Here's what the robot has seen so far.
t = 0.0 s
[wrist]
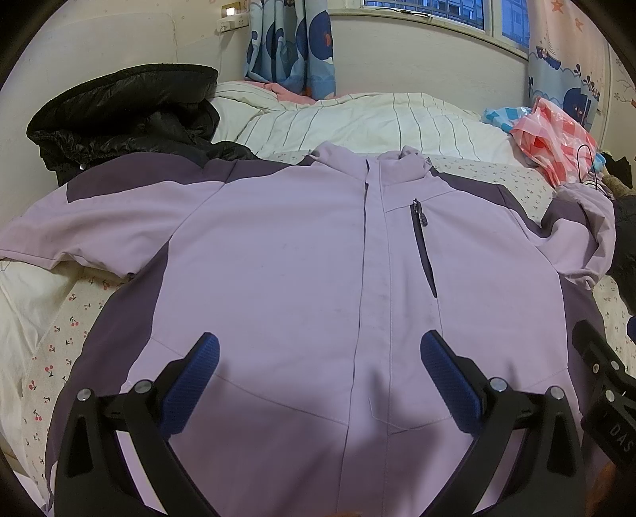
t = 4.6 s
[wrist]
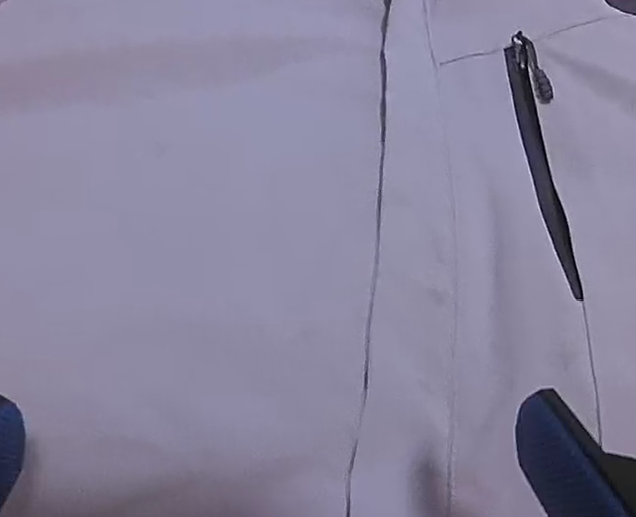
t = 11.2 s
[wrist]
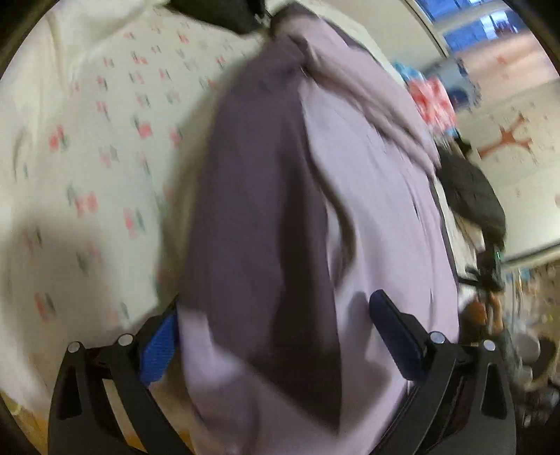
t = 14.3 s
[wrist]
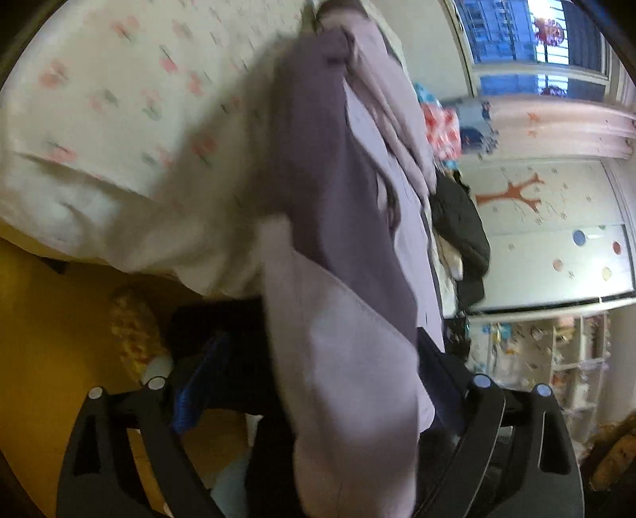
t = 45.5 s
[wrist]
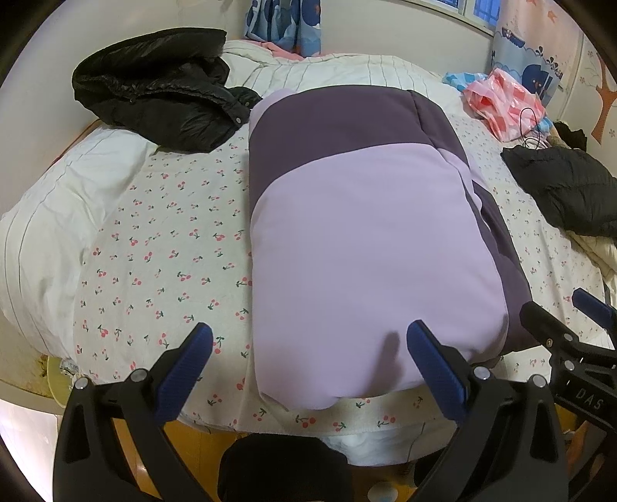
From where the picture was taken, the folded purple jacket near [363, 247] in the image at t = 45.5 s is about 0.146 m away.
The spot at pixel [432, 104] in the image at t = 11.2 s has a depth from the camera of 0.670 m.
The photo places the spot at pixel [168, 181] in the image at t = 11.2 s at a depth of 0.121 m.
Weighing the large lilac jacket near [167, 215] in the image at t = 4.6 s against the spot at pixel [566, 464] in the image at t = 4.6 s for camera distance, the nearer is the spot at pixel [566, 464] in the image at t = 4.6 s.
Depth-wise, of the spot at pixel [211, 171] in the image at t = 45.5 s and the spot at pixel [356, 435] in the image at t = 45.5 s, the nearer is the spot at pixel [356, 435] in the image at t = 45.5 s.
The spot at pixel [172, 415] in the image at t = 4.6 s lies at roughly 0.148 m from the camera.
